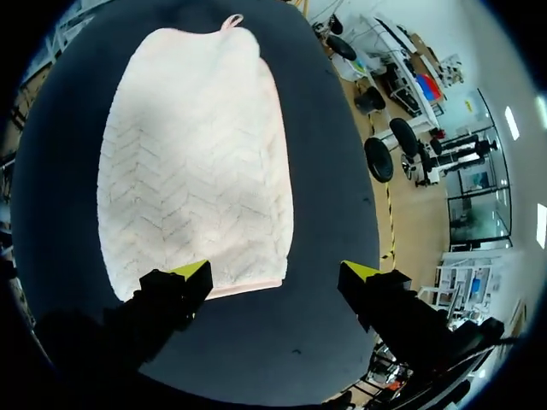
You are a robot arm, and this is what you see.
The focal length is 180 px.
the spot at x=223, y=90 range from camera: 7.0 in.
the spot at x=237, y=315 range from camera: 6.8 in.
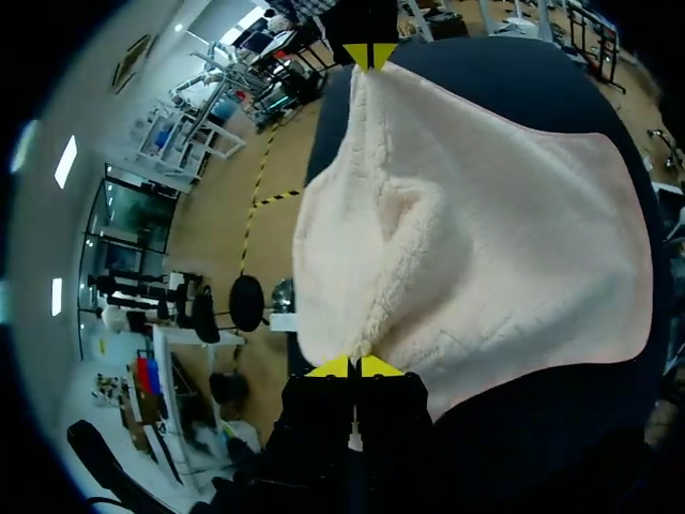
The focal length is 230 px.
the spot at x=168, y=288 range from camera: 76.3 in.
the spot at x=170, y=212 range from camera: 130.2 in.
